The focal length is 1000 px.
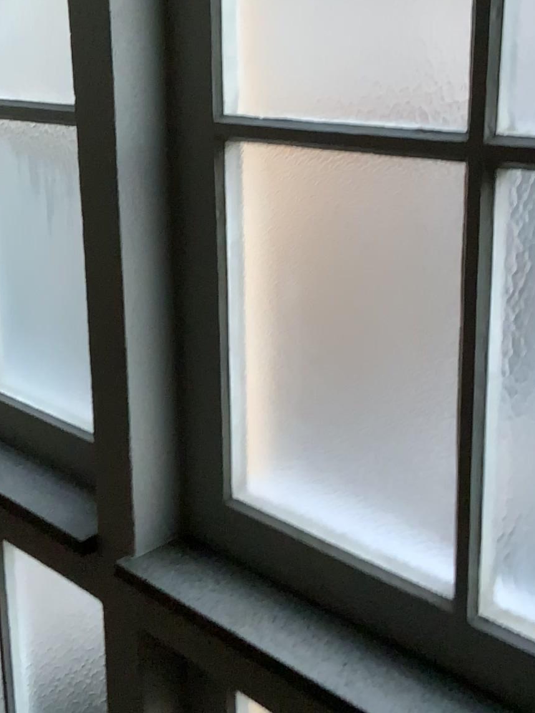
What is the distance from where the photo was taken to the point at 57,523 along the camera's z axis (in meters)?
2.45

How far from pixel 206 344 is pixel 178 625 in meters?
0.62

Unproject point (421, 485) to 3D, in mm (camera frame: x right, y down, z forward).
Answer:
(289, 240, 1905)

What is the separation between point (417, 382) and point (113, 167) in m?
0.75

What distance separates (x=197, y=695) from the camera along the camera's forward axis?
2.54 meters

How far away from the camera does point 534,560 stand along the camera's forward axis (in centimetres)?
176

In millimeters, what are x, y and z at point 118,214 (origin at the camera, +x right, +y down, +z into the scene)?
(-309, -293, 2033)

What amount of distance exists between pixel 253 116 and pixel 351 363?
1.75ft

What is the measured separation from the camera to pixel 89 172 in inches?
80.2

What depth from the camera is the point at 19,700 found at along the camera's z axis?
3.40 m

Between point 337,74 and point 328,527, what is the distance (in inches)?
36.4

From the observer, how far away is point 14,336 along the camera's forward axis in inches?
110

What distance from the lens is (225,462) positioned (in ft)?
7.52

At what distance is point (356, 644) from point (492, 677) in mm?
261

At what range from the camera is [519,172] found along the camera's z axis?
5.10ft

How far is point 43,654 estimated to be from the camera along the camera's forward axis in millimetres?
3199

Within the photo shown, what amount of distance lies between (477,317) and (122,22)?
91cm

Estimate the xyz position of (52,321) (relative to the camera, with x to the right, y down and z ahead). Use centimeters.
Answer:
(-56, -9, 259)
